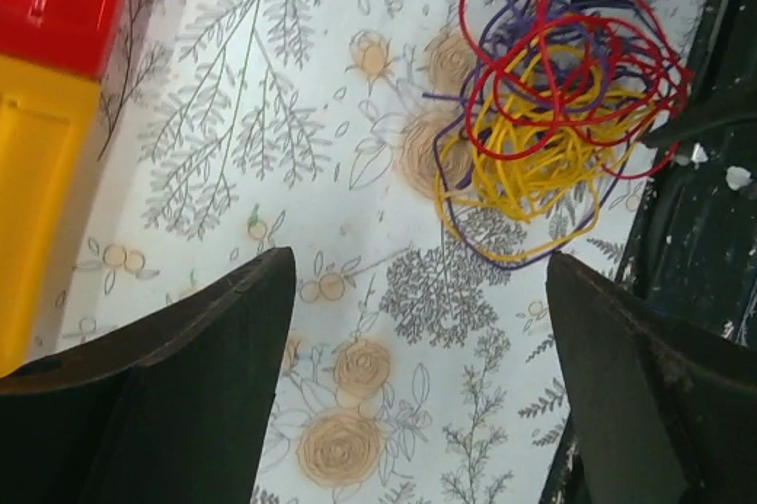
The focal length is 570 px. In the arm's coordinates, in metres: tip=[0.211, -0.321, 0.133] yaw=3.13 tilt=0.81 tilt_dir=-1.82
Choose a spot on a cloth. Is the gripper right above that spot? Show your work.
Cloth: at (288, 29)
Spot straight below the gripper: (362, 212)
Offset right in the image ≈ -0.032 m
Offset up in the image ≈ 0.079 m
Image right, in the arm's axes = (cos(yaw), sin(yaw)) = (cos(3.13), sin(3.13)) = (-1.000, 0.012)
Image up, in the arm's axes = (-sin(yaw), cos(yaw)) = (-0.012, -1.000)
Move = offset right × image right + offset up × image up = -0.032 × (-1.000, 0.012) + 0.079 × (-0.012, -1.000) = (0.031, -0.079) m
Target = tip + move = (0.211, -0.321) + (0.031, -0.079) = (0.242, -0.400) m
Distance to move = √(0.031² + (-0.079)²) = 0.085 m
Lined up (within 0.02 m)? 0.085 ≥ 0.02, so no
